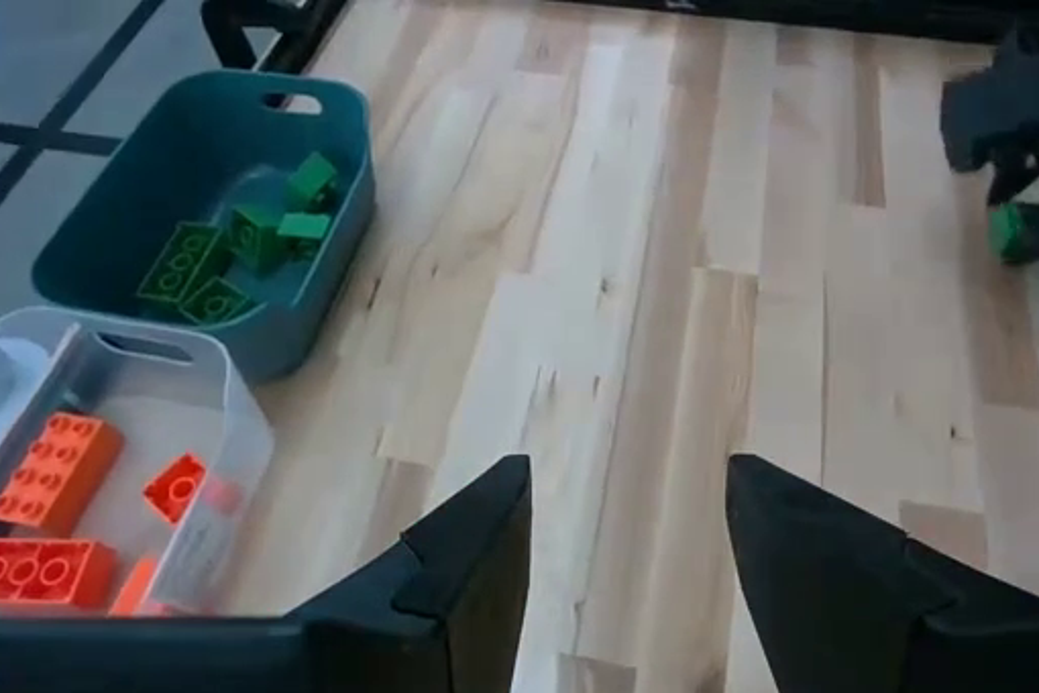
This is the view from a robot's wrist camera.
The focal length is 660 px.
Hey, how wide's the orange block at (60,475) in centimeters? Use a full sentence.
A gripper closing on the orange block at (60,475) needs an opening of about 4.0 cm.
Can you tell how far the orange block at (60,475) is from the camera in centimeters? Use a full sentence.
The estimated depth of the orange block at (60,475) from the camera is 36.2 cm.
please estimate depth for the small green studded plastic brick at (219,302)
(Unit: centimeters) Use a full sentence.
The distance between the lens and the small green studded plastic brick at (219,302) is 43.9 cm.
